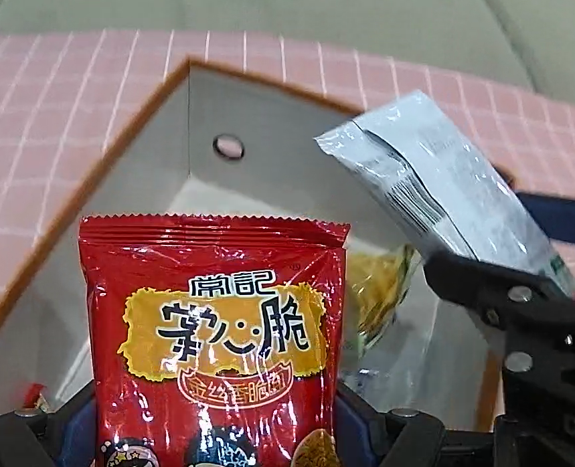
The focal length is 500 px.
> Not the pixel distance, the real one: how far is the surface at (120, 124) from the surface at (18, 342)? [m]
0.246 m
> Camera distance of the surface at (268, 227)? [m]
0.148 m
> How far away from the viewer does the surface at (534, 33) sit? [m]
0.649 m
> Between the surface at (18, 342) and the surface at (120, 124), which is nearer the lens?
The surface at (18, 342)
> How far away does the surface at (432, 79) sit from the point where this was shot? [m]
0.504 m
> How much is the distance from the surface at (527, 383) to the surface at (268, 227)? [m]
0.085 m
